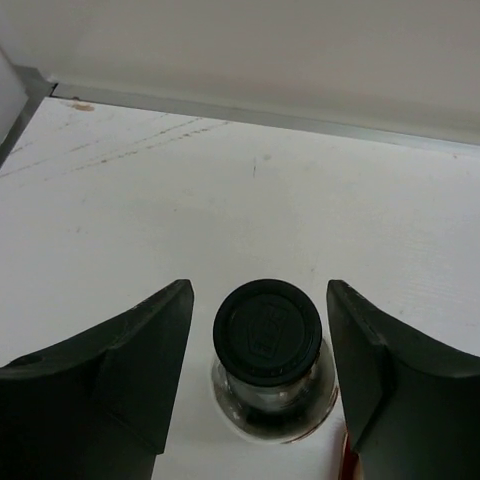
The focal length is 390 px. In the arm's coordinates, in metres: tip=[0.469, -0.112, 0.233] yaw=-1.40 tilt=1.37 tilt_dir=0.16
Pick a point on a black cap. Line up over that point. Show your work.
Black cap: pixel (266, 332)
Going straight down, the gripper lands at: (262, 381)
Error right in the picture ~ 0.003 m
Error up in the picture ~ -0.025 m (measured in the arm's xy plane; from this camera angle, the point appears above the landing spot)
Picture right, in the arm's axes = (cos(yaw), sin(yaw)) = (cos(-1.40), sin(-1.40)) = (0.170, -0.985)
Picture up, in the arm's axes = (-sin(yaw), cos(yaw)) = (0.985, 0.170)
Move = error right * picture right + error up * picture up = 0.003 * (0.170, -0.985) + (-0.025) * (0.985, 0.170) = (-0.024, -0.007) m
New position = tip + move = (0.469, -0.112) + (-0.024, -0.007) = (0.445, -0.119) m
Distance to move = sqrt((-0.024)**2 + (-0.007)**2) = 0.025 m
Lined up already (within 0.02 m)? 0.025 >= 0.02, so no
